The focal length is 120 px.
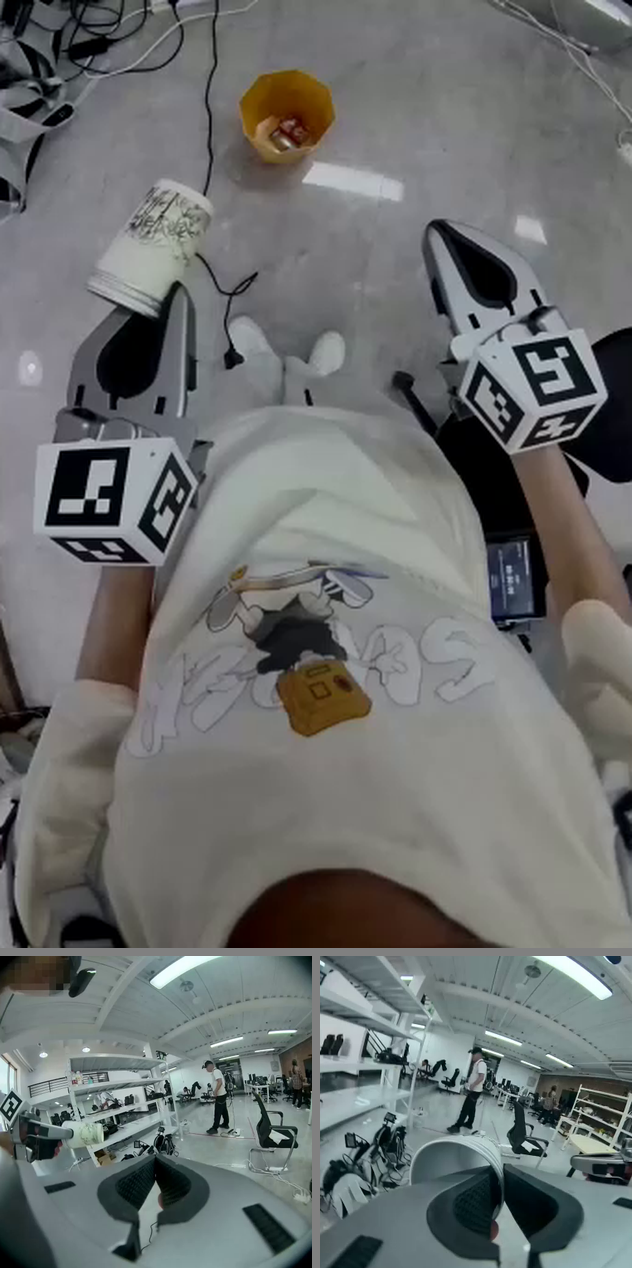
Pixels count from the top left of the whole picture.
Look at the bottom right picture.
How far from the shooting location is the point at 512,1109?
5.543m

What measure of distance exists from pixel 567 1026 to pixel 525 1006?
47.30 inches

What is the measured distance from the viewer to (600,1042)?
2.014 m

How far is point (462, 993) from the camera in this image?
6.654 ft

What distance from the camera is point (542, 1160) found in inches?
83.36

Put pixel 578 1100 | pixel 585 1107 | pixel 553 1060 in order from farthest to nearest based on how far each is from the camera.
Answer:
pixel 553 1060, pixel 578 1100, pixel 585 1107

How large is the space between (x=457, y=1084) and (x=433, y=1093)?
1.177 meters

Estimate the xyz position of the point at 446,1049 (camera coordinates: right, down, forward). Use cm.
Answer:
(-136.9, -275.0, 519.7)

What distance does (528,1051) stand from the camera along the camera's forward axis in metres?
4.602

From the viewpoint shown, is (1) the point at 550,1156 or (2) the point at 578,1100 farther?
(2) the point at 578,1100

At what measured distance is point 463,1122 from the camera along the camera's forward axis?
9.030 feet

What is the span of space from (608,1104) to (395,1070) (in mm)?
5893

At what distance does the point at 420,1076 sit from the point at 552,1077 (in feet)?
19.200

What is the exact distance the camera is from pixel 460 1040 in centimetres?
512.8

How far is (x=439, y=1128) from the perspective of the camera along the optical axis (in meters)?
2.511

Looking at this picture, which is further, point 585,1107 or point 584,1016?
point 585,1107

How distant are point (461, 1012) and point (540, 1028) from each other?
8.464 feet

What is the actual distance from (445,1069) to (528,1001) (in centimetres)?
424.0

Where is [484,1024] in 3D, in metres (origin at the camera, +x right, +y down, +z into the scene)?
(0.220, -3.121, 3.879)

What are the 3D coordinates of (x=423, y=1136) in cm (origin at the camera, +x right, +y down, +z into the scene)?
(-88.9, 41.2, 206.9)

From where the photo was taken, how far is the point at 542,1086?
16.833 feet

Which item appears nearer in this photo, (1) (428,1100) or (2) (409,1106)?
(2) (409,1106)

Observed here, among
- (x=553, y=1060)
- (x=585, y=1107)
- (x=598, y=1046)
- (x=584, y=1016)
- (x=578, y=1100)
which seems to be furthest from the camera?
(x=553, y=1060)
